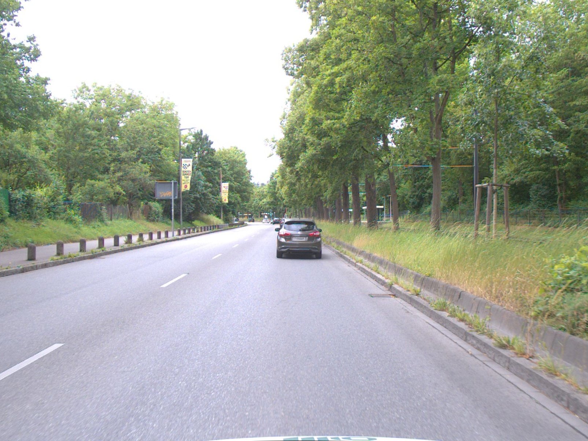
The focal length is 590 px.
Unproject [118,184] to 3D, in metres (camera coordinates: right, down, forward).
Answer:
(-15.11, -2.98, 51.14)

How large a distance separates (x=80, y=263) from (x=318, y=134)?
13.0 m

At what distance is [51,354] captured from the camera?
21.3ft

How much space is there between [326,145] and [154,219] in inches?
1271

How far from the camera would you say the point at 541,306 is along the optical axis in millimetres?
6879

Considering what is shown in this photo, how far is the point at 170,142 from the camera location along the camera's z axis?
67.9 meters

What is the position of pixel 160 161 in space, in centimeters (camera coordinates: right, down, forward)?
(-1391, -587, 6190)

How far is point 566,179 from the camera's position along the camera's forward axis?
4059cm

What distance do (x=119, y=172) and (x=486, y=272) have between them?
55659 mm

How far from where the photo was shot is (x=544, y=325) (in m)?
6.07

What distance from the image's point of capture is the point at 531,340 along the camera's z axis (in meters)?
6.30

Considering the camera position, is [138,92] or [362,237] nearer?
[362,237]

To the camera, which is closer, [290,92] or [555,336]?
[555,336]

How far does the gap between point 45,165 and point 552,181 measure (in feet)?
124

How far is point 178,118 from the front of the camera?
72.1 m

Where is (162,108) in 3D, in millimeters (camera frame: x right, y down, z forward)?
(-15692, -12771, 70816)

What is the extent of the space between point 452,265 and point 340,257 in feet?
43.7

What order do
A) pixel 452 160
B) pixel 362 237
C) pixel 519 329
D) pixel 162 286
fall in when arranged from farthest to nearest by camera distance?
pixel 452 160
pixel 362 237
pixel 162 286
pixel 519 329

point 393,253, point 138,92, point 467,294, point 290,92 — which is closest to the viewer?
point 467,294

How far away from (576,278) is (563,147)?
113 ft

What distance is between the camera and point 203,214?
79.7 metres

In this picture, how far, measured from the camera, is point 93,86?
69341 mm

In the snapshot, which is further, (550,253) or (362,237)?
(362,237)
